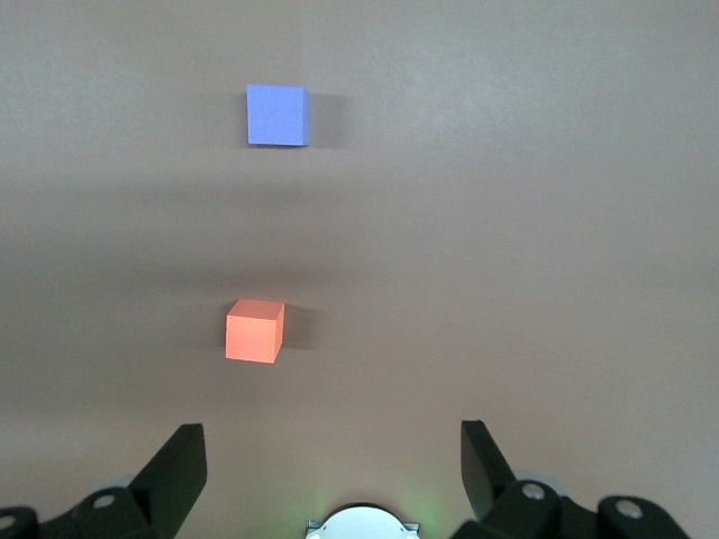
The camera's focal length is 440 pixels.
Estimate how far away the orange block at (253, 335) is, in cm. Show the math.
Actual size ≈ 7.8 cm
Endpoints: (251, 361), (257, 300)
Size in the image = √((257 − 251)² + (361 − 300)²) = 61 px
Distance = focal length × actual size / size in the image = 440 × 7.8 / 61 = 56.3 cm
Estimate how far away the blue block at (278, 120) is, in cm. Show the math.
Actual size ≈ 5.8 cm
Endpoints: (278, 87), (278, 144)
Size in the image = 144 − 87 = 57 px
Distance = focal length × actual size / size in the image = 440 × 5.8 / 57 = 44.8 cm
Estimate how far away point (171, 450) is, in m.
0.128
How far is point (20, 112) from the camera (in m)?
0.512
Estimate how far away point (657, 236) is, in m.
0.558
